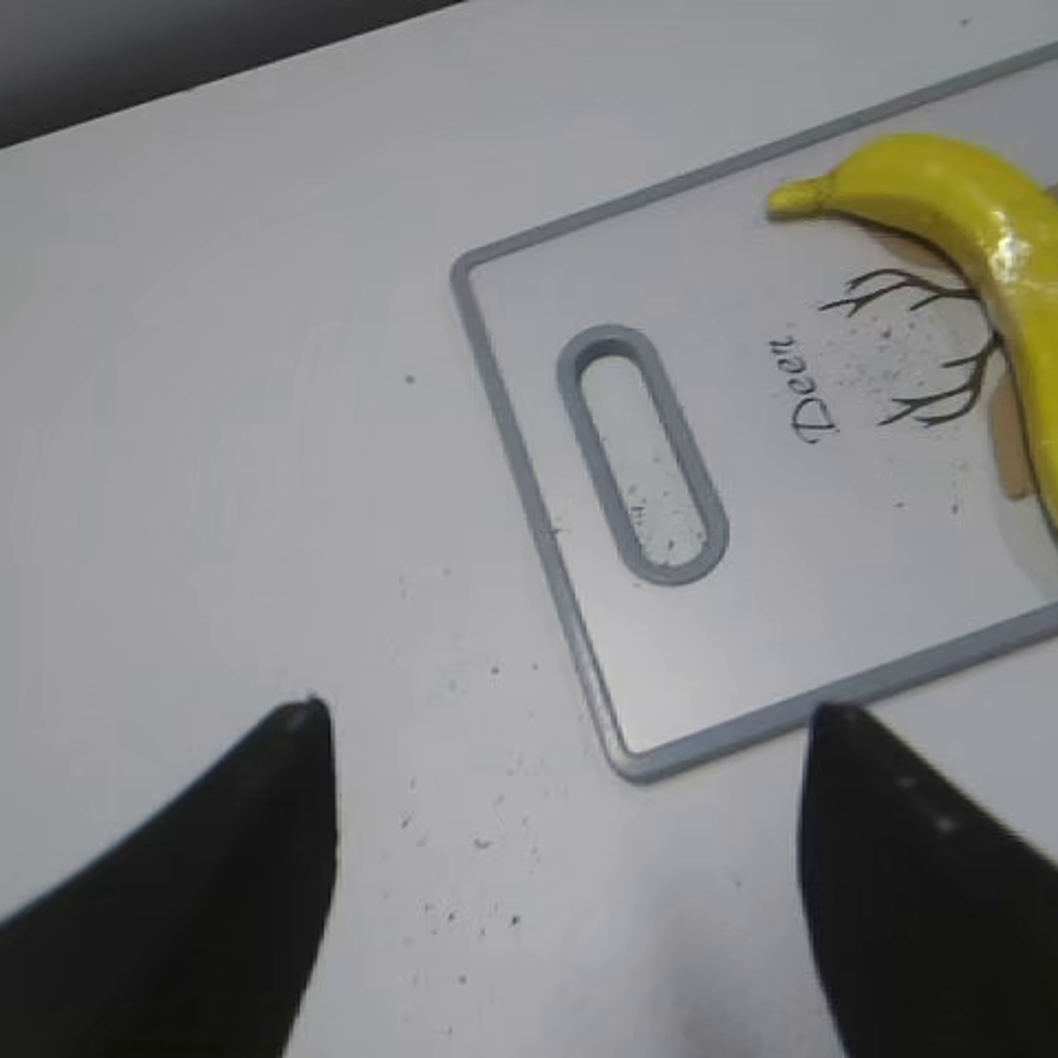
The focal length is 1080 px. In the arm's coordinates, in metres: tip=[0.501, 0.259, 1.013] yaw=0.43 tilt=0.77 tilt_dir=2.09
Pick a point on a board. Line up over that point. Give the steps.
Board: at (761, 549)
Going straight down, the gripper lands at: (619, 908)
Gap right in the image ≈ 0.051 m
Gap up in the image ≈ 0.116 m
Image right, in the arm's axes = (cos(yaw), sin(yaw)) = (cos(0.43), sin(0.43)) = (0.909, 0.417)
Image up, in the arm's axes = (-sin(yaw), cos(yaw)) = (-0.417, 0.909)
Move = gap right * image right + gap up * image up = 0.051 * (0.909, 0.417) + 0.116 * (-0.417, 0.909) = (-0.002, 0.127) m
New position = tip + move = (0.501, 0.259) + (-0.002, 0.127) = (0.499, 0.386) m
Distance to move = sqrt((-0.002)^2 + 0.127^2) = 0.127 m
Lined up already (within 0.02 m)? 0.127 >= 0.02, so no
